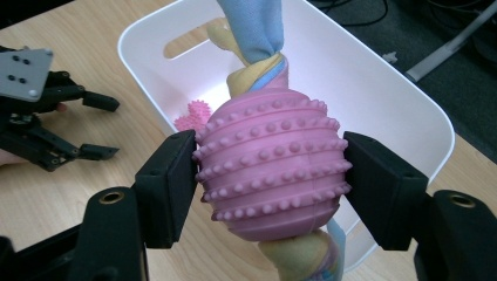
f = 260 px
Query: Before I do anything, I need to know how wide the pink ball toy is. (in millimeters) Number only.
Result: 52
